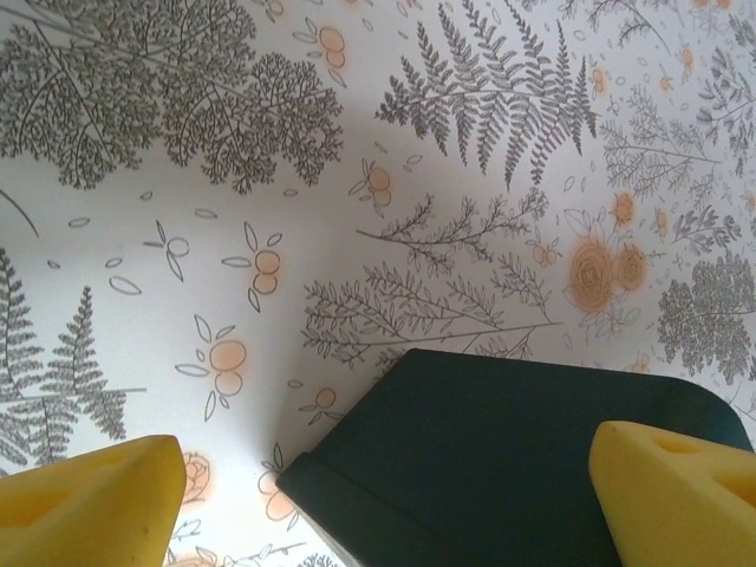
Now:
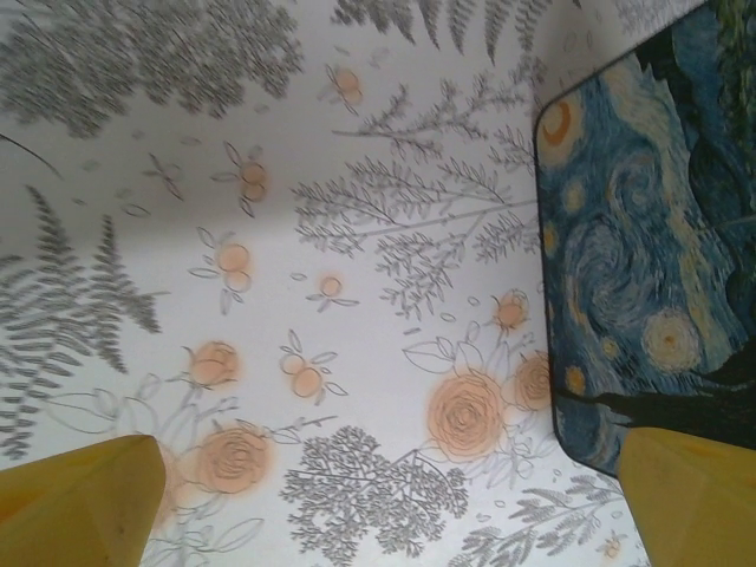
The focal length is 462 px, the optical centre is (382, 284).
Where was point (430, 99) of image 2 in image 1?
[451, 214]
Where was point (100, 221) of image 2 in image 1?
[77, 293]
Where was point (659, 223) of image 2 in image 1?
hidden
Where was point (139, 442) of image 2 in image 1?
on the gripper
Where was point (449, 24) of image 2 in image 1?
[478, 143]
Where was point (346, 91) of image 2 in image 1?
[377, 190]
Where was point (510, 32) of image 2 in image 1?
[526, 163]
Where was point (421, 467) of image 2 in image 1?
out of view
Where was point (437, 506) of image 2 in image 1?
out of view
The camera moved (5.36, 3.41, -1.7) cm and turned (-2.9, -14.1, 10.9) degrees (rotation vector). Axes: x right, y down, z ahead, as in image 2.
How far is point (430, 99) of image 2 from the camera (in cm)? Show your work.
Match in image 1: (451, 214)
Lens distortion: small
With the camera's turn undone = (451, 214) rotated by (2.9, 14.1, -10.9) degrees = (556, 160)
Parallax in x = 556 - 430 = 126 px
Pixels from centre = 556 - 382 = 174 px
Depth = (focal length * move right - pixels from centre * move ahead) / parallax = (462 * 5.36 - 174 * (-1.7)) / 126 = (2476.32 - (-295.8)) / 126 = 2772.12 / 126 = 22.0 cm
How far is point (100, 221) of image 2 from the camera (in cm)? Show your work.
Match in image 1: (77, 293)
Lens distortion: small
With the camera's turn undone = (77, 293) rotated by (2.9, 14.1, -10.9) degrees = (224, 311)
Parallax in x = 224 - 100 = 124 px
Pixels from centre = 224 - 382 = -158 px
Depth = (focal length * move right - pixels from centre * move ahead) / parallax = (462 * 5.36 - (-158) * (-1.7)) / 124 = (2476.32 - 268.6) / 124 = 2207.72 / 124 = 17.8 cm
